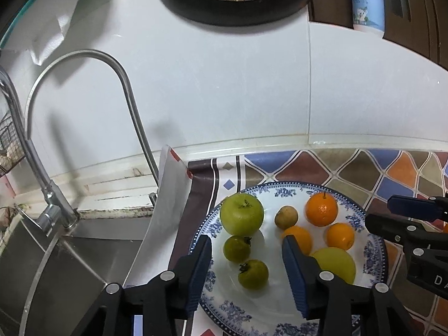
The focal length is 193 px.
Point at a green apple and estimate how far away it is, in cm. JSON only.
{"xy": [241, 213], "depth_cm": 19.6}
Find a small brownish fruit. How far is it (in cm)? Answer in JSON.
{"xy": [286, 217], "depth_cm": 21.4}
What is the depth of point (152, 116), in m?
0.26
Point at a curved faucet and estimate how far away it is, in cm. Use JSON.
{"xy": [124, 81], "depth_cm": 14.4}
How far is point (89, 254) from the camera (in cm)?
23.0
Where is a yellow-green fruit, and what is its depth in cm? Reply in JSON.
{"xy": [336, 262], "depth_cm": 13.7}
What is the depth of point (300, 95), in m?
0.26
